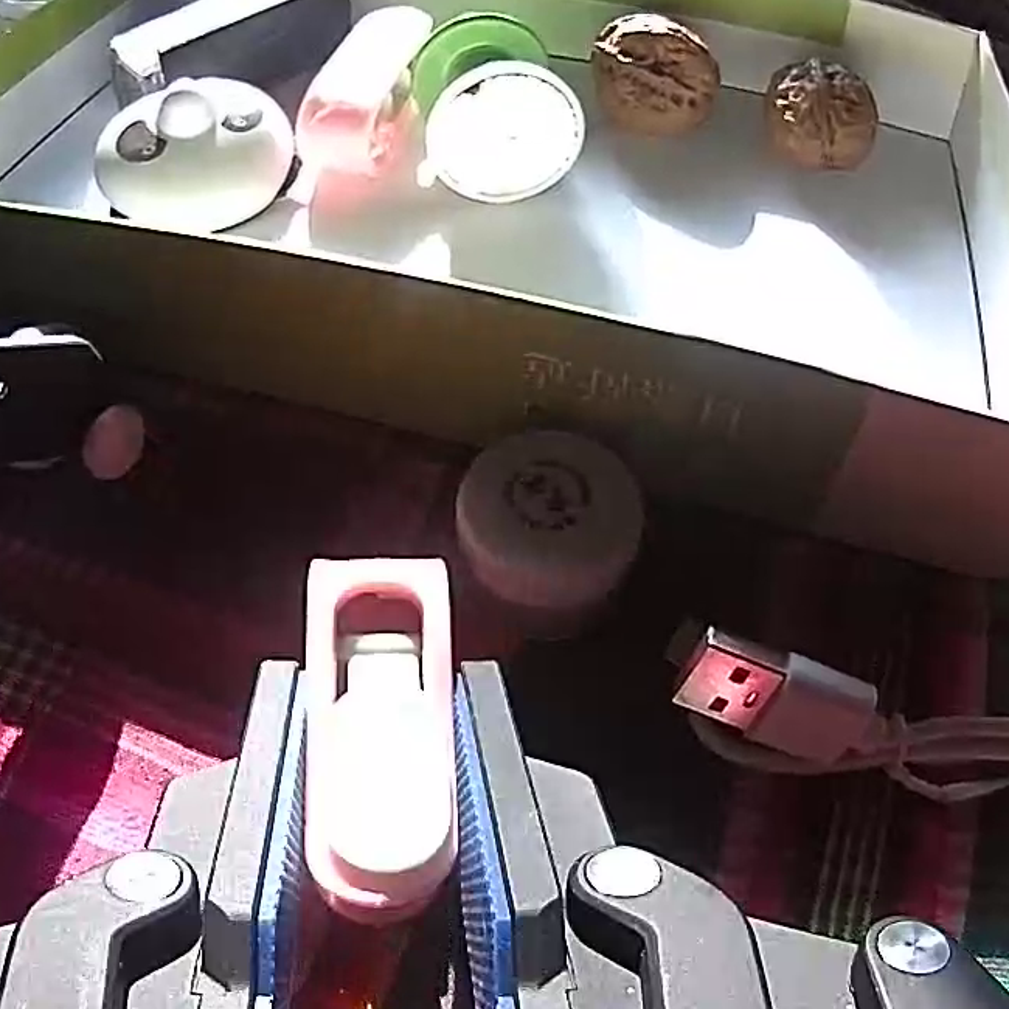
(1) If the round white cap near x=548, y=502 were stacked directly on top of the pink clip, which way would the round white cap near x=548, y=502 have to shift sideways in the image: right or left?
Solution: left
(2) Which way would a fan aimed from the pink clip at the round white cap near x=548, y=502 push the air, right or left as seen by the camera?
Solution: right
